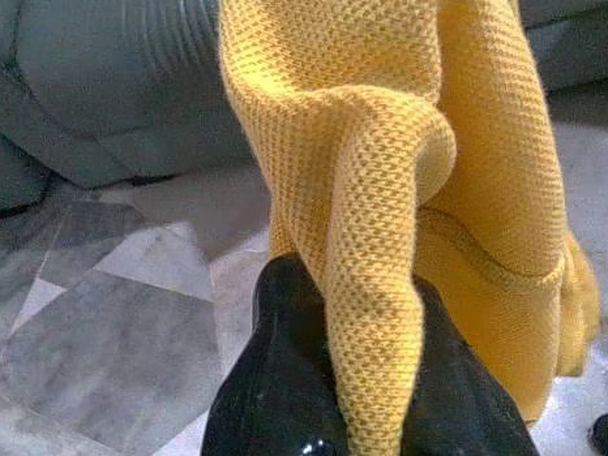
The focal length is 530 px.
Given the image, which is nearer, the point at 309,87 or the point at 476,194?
the point at 309,87

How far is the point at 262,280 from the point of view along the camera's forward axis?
77 mm

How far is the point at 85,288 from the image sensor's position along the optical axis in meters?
1.020

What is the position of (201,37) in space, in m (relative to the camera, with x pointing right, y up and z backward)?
(-0.151, 0.280, -0.782)

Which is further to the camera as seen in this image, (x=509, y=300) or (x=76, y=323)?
(x=76, y=323)

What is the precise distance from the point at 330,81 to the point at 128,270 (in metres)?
1.011

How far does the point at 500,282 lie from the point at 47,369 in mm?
1004

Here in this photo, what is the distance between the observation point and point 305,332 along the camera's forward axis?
6.6 centimetres

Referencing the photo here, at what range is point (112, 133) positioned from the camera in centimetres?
93.2

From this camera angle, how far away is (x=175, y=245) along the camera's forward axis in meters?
1.019

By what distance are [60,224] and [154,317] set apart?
358 millimetres

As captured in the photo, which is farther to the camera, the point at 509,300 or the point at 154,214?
the point at 154,214

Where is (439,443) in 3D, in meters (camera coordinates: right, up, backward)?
(0.014, -0.023, -0.054)

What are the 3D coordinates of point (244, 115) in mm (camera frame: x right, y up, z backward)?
(-8, 16, -74)

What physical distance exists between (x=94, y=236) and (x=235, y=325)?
39.9cm

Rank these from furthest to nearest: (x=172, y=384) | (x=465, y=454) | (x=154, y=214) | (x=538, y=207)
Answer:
(x=154, y=214) → (x=172, y=384) → (x=538, y=207) → (x=465, y=454)

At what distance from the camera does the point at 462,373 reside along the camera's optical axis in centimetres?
6.2

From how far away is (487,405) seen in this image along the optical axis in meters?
0.059

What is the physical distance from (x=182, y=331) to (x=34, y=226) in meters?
0.481

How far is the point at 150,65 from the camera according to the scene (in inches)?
31.88

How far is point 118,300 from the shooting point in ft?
3.235

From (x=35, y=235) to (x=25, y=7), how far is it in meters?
0.485

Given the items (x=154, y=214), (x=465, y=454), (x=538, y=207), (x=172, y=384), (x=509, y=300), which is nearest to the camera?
(x=465, y=454)
